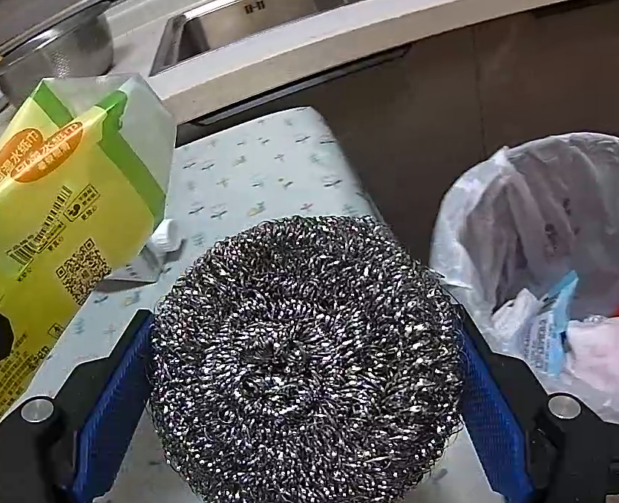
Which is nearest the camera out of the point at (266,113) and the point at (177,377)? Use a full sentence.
Between the point at (266,113) and the point at (177,377), the one more in the foreground is the point at (177,377).

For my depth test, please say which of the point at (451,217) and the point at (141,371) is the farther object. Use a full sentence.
In terms of distance to the camera, between the point at (451,217) and the point at (141,371) the larger belongs to the point at (451,217).

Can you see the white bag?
Yes.

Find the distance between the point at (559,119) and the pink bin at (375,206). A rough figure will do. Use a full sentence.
I can't see the pink bin here.

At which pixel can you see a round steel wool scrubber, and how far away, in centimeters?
(304,368), 10 centimetres

